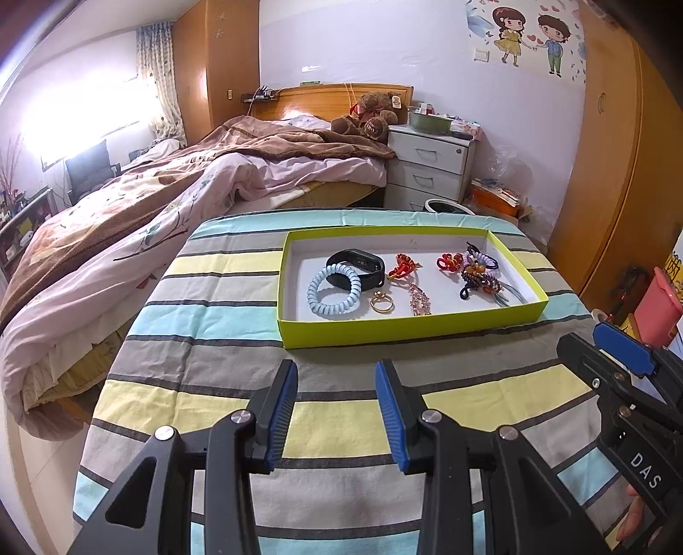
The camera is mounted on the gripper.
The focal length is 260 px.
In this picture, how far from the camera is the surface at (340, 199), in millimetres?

1045 mm

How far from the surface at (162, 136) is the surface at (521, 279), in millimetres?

2832 mm

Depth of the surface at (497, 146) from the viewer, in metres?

1.131 m

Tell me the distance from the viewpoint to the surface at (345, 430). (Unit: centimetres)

16.7 cm

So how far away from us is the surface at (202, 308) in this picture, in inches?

9.8 in

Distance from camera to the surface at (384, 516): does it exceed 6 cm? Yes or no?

yes

